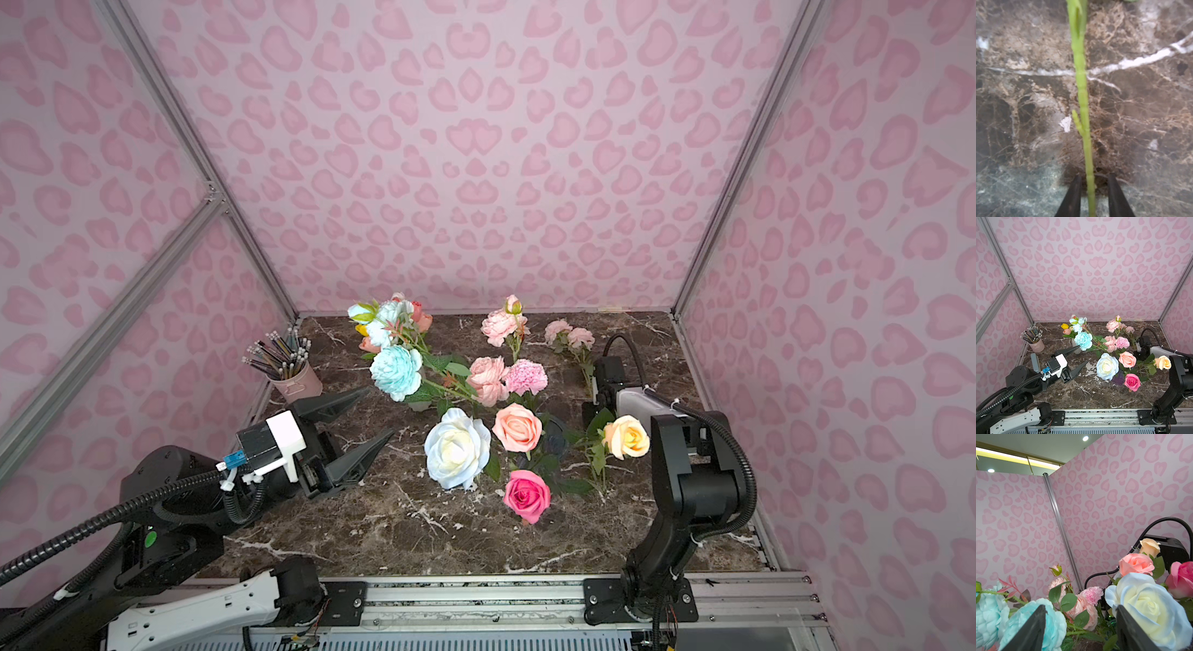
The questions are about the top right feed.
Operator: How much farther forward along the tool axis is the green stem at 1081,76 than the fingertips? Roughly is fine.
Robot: 1 in.
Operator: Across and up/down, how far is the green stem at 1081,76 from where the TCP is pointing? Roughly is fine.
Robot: 0 in left and 3 in up.
